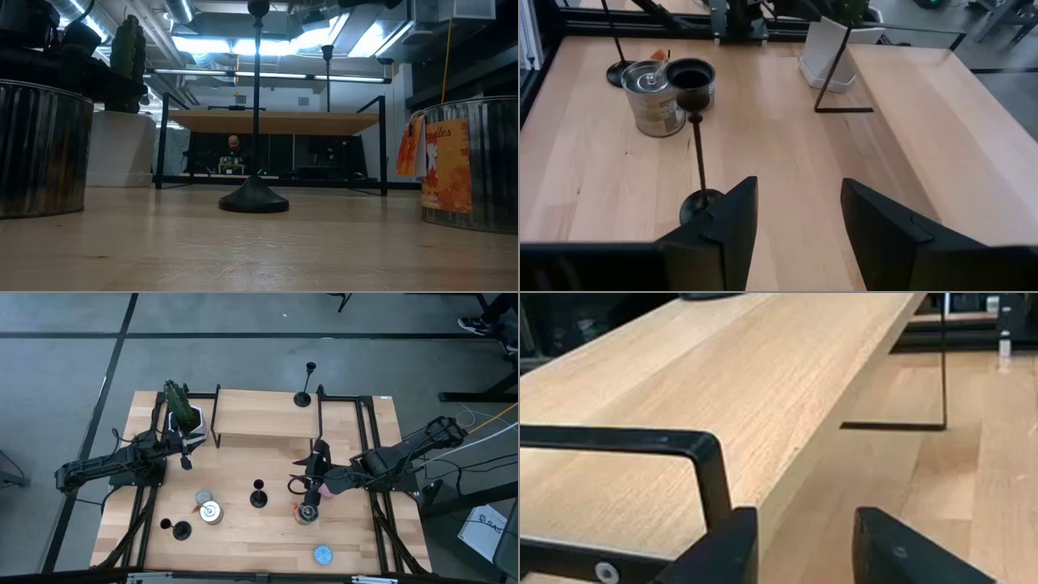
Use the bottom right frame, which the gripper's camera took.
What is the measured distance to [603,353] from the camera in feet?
1.188

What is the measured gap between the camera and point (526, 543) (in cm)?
17.5

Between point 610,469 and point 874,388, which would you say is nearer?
point 610,469

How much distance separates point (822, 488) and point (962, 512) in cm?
10.9

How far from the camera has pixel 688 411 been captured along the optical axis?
10.09 inches

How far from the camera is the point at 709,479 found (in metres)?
0.142

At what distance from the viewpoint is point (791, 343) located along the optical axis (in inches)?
12.88

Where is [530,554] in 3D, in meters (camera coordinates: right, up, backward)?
(-0.074, -0.035, -0.175)

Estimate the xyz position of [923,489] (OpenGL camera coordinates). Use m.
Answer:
(0.107, -0.038, -0.459)

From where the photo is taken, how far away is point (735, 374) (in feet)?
0.961

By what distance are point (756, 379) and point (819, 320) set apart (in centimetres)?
10.0

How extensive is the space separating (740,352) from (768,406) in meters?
0.087

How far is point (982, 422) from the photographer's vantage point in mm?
550

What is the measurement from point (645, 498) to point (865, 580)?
4.33 inches

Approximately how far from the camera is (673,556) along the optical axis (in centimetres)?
15.9

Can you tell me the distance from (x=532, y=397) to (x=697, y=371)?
0.283 feet

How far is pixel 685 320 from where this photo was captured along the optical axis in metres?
0.412

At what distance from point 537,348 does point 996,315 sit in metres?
3.522

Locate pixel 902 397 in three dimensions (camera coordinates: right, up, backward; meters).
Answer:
(0.125, 0.041, -0.625)
